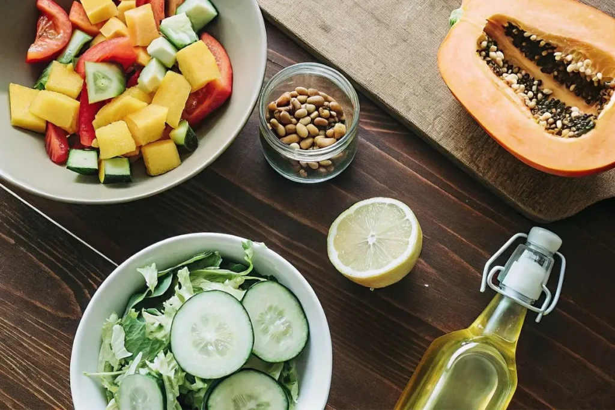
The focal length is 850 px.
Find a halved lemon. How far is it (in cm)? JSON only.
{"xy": [375, 242], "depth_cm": 56.5}
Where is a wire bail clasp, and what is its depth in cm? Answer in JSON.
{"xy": [517, 295], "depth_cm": 53.0}
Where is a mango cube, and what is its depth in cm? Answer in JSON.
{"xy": [173, 96], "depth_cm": 53.9}
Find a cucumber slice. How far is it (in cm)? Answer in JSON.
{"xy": [211, 335], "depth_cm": 48.6}
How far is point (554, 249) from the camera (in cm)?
54.0
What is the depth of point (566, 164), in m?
0.55
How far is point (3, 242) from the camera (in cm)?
59.2
